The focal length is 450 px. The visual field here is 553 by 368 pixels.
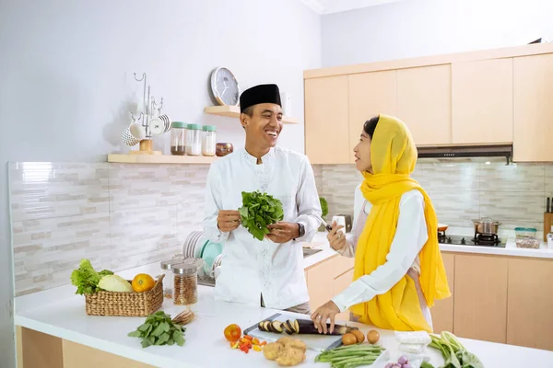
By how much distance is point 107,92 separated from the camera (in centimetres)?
234

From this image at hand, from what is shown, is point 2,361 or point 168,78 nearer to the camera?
point 2,361

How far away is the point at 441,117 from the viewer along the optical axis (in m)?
3.83

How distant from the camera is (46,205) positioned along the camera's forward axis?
2.06 metres

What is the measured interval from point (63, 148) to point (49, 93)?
0.86ft

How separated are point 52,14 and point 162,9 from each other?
0.73 m

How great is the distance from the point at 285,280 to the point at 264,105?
2.80ft

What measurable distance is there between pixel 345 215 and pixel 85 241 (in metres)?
2.74

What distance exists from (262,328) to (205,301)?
55 centimetres

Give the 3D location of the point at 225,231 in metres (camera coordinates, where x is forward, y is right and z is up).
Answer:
(2.03, -0.23, -0.21)

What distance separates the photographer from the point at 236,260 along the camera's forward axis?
85.9 inches

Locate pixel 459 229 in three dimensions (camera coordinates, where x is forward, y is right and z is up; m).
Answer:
(4.12, 1.68, -0.42)

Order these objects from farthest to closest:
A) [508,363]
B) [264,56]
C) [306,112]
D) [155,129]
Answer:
[306,112]
[264,56]
[155,129]
[508,363]

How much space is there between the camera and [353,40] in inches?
178

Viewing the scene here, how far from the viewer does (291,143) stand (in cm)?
415

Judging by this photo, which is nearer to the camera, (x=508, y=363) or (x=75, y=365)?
(x=508, y=363)

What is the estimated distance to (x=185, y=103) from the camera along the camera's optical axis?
9.33ft

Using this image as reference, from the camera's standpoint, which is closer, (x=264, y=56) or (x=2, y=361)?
(x=2, y=361)

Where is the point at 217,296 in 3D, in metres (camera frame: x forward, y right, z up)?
(2.15, -0.29, -0.54)

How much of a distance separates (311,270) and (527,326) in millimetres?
1720

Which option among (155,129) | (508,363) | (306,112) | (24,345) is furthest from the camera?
(306,112)

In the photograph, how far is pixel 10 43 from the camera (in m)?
1.92

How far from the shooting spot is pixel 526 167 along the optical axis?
384 cm
